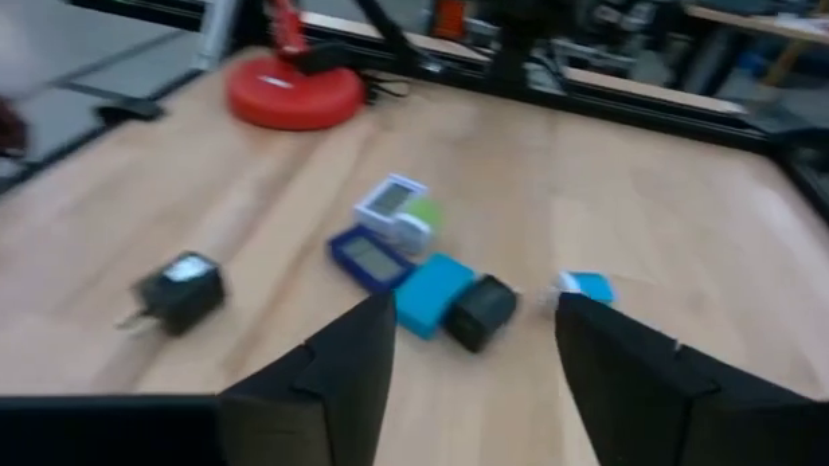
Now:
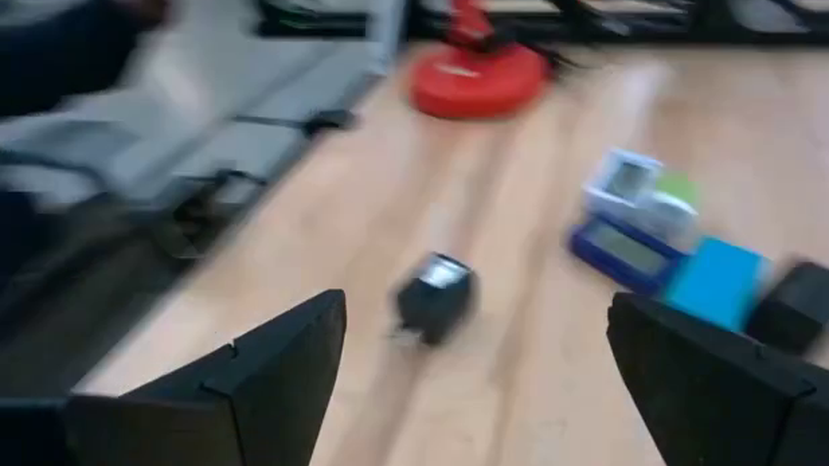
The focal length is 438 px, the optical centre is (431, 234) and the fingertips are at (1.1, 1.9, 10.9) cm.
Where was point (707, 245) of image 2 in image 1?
[434, 259]
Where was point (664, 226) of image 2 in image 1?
[407, 241]
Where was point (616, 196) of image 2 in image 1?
[374, 212]
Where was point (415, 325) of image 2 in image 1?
[152, 315]
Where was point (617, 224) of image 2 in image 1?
[371, 236]
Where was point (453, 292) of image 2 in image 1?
[195, 287]
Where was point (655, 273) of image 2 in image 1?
[389, 279]
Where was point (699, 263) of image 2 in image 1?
[423, 274]
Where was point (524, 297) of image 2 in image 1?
[278, 295]
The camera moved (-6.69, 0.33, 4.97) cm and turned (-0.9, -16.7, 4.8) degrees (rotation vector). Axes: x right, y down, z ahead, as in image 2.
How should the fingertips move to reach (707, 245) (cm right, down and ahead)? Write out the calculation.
In image 1: (434, 259)
Lens distortion: small
With the camera's turn undone = (434, 259) rotated by (0.9, 16.7, -4.8) degrees = (567, 247)
Disparity in x = 567 - 707 = -140 px
Pixels from centre = 567 - 431 = 136 px
Depth = (focal length * move right - pixels from centre * move ahead) / disparity = (438 * (-6.69) - 136 * 4.97) / (-140) = (-2930.22 - 675.92) / (-140) = -3606.14 / (-140) = 25.8 cm
Right of the camera ~ 16.4 cm
Down from the camera ~ 0.6 cm
Offset = (right, down, depth) - fingertips = (16.4, 0.6, 25.8) - (1.1, 1.9, 10.9) = (15.3, -1.3, 14.9) cm
Between the fingers? no
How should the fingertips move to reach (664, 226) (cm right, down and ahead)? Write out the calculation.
In image 1: (407, 241)
Lens distortion: small
With the camera's turn undone = (407, 241) rotated by (0.9, 16.7, -4.8) degrees = (537, 231)
Disparity in x = 537 - 664 = -127 px
Pixels from centre = 537 - 431 = 106 px
Depth = (focal length * move right - pixels from centre * move ahead) / disparity = (438 * (-6.69) - 106 * 4.97) / (-127) = (-2930.22 - 526.82) / (-127) = -3457.04 / (-127) = 27.2 cm
Right of the camera = (x - centre x) * depth / focal length = (664 - 431) * 27.2 / 438 = 14.5 cm
Down from the camera = (y - centre y) * depth / focal length = (226 - 234) * 27.2 / 438 = -0.5 cm
Offset = (right, down, depth) - fingertips = (14.5, -0.5, 27.2) - (1.1, 1.9, 10.9) = (13.4, -2.4, 16.3) cm
Between the fingers? no
